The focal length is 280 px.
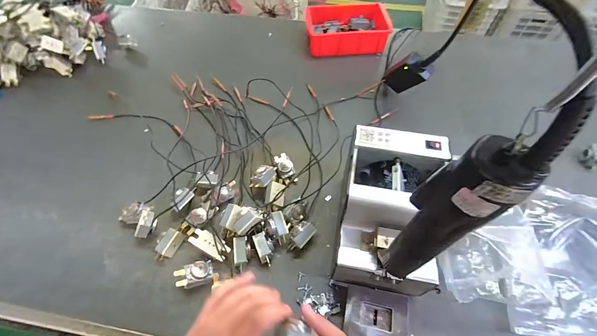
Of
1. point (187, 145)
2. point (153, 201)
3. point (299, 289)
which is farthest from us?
point (187, 145)

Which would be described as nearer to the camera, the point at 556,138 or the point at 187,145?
the point at 556,138

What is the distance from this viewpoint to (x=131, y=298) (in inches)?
16.00

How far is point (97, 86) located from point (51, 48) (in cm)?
11.7

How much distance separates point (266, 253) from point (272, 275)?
35 mm

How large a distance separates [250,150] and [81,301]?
341 mm

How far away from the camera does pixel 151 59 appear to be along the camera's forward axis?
2.371 feet

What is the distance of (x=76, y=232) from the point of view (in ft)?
1.514

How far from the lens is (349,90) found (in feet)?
2.423

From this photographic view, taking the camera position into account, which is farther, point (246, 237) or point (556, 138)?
point (246, 237)

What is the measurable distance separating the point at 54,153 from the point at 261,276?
0.486m

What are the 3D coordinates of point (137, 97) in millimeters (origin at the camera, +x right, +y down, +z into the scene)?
(-376, -164, 652)

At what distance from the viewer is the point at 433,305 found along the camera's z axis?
0.396 metres

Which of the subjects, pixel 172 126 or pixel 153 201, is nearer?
pixel 153 201

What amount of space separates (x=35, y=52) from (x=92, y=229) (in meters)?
0.483

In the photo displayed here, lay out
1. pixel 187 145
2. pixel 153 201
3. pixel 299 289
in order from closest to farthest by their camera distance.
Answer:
1. pixel 299 289
2. pixel 153 201
3. pixel 187 145

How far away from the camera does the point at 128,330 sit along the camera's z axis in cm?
39.1

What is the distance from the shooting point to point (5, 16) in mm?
596

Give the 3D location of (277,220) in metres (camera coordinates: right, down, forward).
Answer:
(-0.031, 0.080, 0.425)

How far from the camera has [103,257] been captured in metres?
0.429

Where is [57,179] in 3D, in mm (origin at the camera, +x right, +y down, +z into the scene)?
(-444, 21, 514)

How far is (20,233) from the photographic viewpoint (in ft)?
1.510

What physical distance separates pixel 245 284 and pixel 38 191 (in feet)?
1.546
